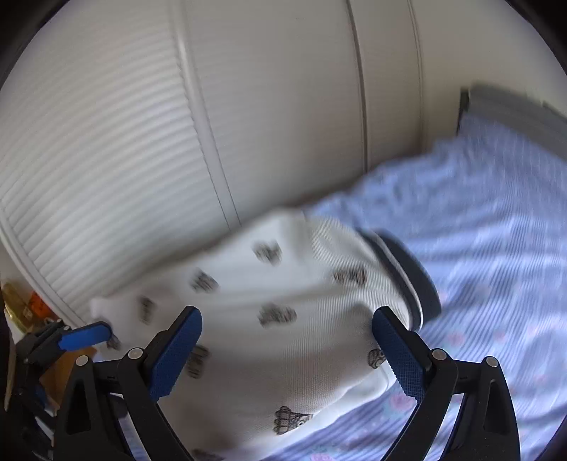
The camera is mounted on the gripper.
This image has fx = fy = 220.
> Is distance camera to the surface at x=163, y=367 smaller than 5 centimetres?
No
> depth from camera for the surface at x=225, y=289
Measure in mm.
155 millimetres
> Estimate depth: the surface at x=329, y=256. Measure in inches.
6.1 inches
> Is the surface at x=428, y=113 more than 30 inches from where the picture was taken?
Yes
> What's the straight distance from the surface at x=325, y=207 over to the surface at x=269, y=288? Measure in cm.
26.3 centimetres
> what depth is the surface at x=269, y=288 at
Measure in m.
0.151 metres
